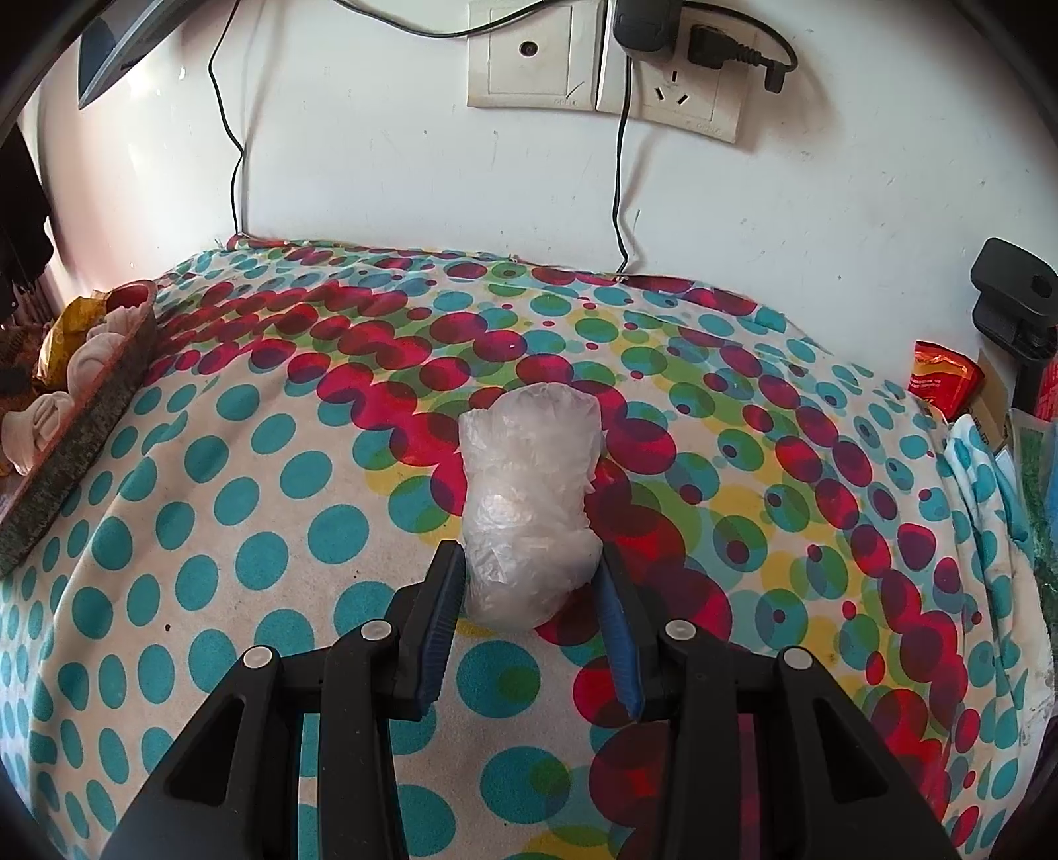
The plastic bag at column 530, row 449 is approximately 3.2 cm in width.
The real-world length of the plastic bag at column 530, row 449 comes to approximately 7.1 cm.
